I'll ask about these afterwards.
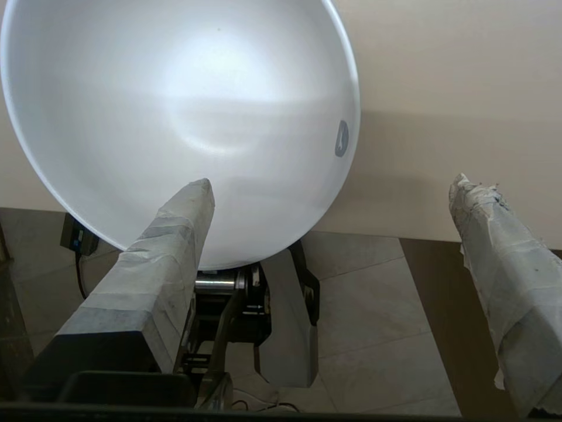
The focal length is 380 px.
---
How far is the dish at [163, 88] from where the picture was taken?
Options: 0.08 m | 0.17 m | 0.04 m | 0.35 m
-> 0.17 m
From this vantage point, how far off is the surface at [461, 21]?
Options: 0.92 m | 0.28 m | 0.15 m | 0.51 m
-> 0.15 m
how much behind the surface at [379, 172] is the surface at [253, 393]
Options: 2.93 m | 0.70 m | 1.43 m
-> 1.43 m
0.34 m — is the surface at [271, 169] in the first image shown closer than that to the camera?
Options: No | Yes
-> Yes
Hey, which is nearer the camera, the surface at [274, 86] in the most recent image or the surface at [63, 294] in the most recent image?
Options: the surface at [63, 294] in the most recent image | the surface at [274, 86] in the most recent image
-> the surface at [274, 86] in the most recent image
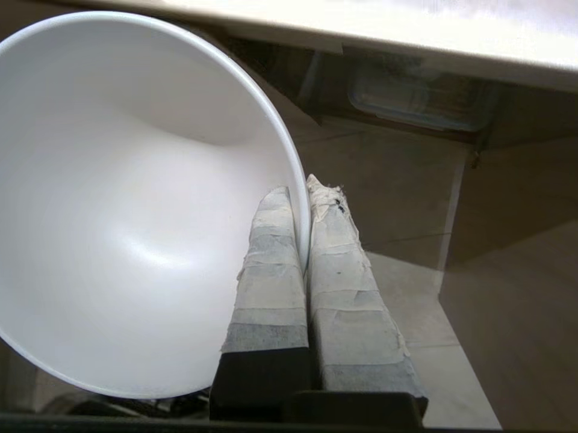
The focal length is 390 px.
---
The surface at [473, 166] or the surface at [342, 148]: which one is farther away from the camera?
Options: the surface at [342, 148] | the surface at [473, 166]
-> the surface at [342, 148]
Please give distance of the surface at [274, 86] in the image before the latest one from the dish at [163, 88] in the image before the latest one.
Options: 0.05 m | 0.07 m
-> 0.05 m
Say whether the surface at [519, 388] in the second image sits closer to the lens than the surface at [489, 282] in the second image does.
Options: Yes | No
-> Yes
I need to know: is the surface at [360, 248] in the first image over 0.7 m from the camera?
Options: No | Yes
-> Yes
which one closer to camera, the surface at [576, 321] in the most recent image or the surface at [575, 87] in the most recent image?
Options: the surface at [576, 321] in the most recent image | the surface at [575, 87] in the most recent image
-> the surface at [575, 87] in the most recent image
